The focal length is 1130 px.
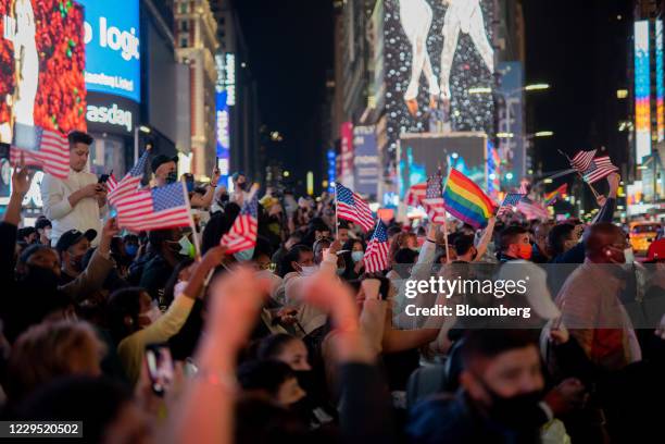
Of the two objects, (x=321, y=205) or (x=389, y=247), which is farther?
(x=321, y=205)

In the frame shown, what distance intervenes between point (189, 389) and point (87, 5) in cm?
5305

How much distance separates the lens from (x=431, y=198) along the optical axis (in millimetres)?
12945

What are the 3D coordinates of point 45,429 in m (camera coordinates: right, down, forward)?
(-0.91, 0.66, 3.58)

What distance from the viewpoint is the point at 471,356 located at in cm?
452

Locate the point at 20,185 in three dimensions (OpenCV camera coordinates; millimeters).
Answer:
(-2109, -246, 7629)

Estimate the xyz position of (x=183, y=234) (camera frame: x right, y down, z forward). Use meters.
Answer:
(-1.49, 0.12, 11.24)

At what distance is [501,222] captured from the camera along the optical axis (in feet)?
91.2

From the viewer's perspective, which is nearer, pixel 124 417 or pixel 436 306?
pixel 124 417

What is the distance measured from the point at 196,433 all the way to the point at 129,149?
2432 inches

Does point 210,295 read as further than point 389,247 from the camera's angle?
No

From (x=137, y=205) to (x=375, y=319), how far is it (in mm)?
1975

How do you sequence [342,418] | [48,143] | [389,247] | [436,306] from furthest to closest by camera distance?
[389,247] → [48,143] → [436,306] → [342,418]

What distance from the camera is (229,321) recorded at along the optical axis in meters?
3.13

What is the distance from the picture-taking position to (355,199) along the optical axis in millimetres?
14930

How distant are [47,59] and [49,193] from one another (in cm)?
2569

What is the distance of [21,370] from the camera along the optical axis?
4762mm

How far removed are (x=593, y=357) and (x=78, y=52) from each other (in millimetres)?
33888

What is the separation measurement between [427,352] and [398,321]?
456 mm

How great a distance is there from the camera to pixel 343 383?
154 inches

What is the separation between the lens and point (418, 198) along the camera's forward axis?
24297 millimetres

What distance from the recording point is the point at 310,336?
891 cm

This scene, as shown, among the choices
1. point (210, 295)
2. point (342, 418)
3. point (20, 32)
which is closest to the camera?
point (342, 418)
